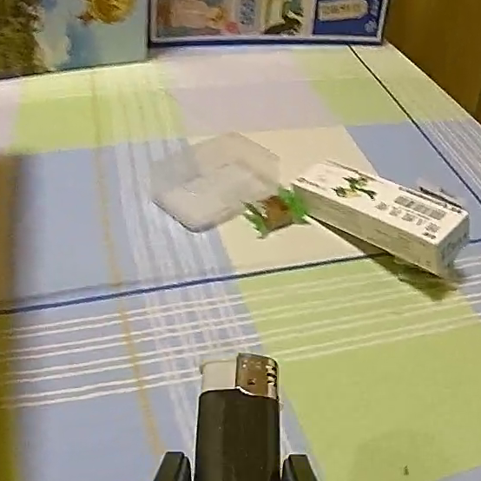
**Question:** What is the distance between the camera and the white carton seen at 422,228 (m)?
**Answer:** ~0.394 m

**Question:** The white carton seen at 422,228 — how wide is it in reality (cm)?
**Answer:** ~4.6 cm

